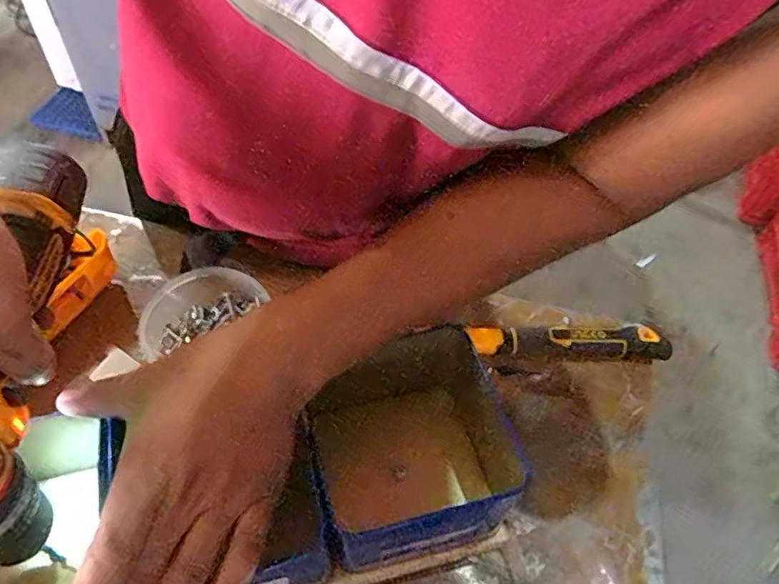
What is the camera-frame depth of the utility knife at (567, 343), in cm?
55.4
